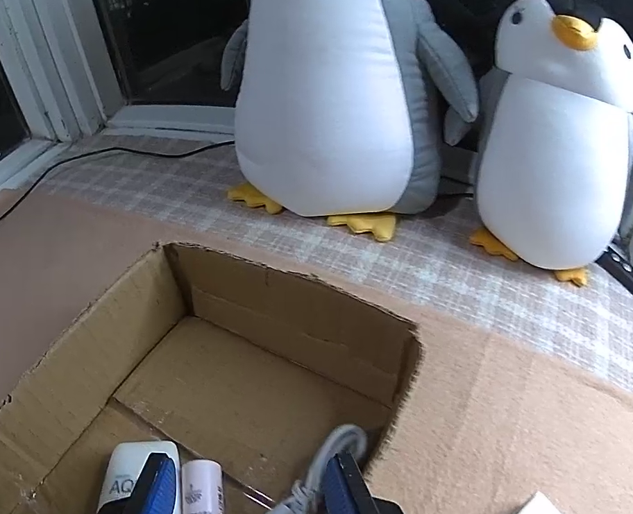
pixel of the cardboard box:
(x=81, y=386)
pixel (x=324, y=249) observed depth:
0.334 m
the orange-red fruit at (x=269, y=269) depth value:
Orange-red fruit not found
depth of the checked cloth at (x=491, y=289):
0.300 m
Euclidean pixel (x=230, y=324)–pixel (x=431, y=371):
0.127 m
